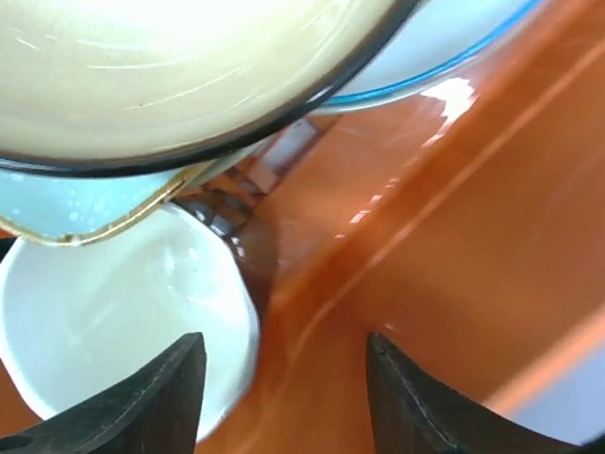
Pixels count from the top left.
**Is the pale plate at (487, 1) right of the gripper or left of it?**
right

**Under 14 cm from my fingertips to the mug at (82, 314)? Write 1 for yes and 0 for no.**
1

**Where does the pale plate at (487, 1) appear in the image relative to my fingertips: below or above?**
above

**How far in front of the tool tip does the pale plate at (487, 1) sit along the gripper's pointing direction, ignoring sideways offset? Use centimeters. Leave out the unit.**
8.9

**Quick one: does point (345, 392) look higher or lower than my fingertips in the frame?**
lower

